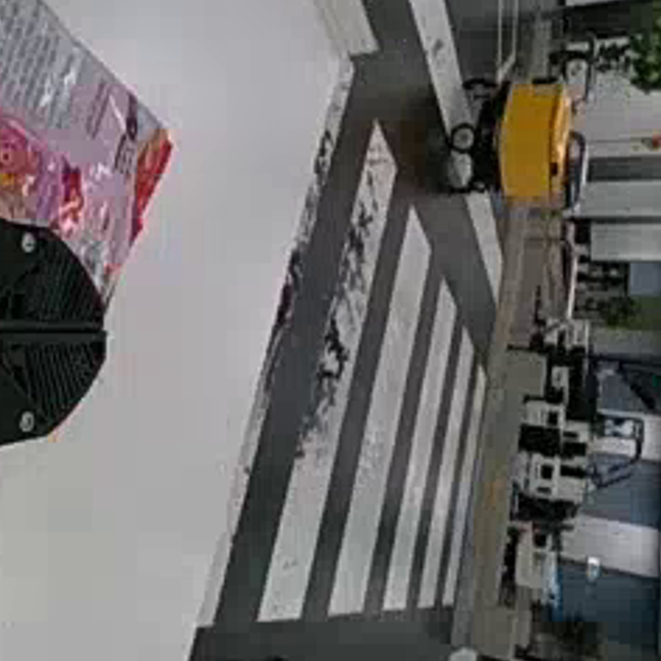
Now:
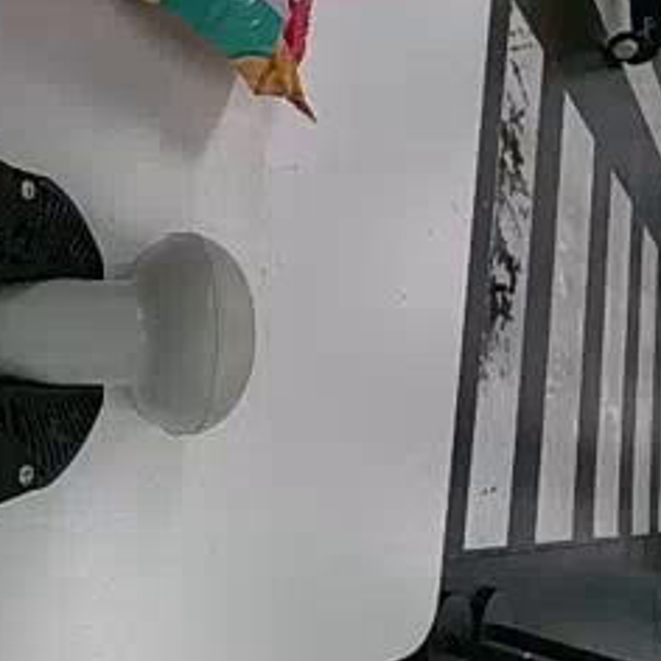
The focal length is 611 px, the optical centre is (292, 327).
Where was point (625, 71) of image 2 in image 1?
[465, 195]
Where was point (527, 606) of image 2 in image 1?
out of view
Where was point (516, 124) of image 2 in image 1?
[364, 228]
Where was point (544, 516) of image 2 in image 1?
[340, 590]
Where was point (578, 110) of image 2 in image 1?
[420, 223]
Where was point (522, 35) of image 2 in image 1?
[380, 151]
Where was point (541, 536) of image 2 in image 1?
[335, 608]
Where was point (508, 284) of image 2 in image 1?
[335, 371]
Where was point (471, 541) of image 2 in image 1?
[266, 614]
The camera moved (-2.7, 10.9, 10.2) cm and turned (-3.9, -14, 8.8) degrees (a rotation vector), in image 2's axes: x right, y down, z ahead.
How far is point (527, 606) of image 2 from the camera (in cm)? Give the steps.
Match in image 1: out of view, so can't triangulate
Estimated depth ≈ 260.8 cm
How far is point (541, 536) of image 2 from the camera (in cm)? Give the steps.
Match in image 1: (335, 608)
Lens distortion: small
With the camera's turn undone = (335, 608) rotated by (3.9, 14, -8.8) degrees = (528, 552)
Disparity in y = 552 - 536 = 16 px
Pixels from centre = 552 - 327 = 225 px
Depth = (focal length * move down - pixels from centre * move ahead) / disparity = (611 * 10.9 - 225 * 10.2) / 16 = (6659.9 - 2295) / 16 = 4364.9 / 16 = 272.8 cm
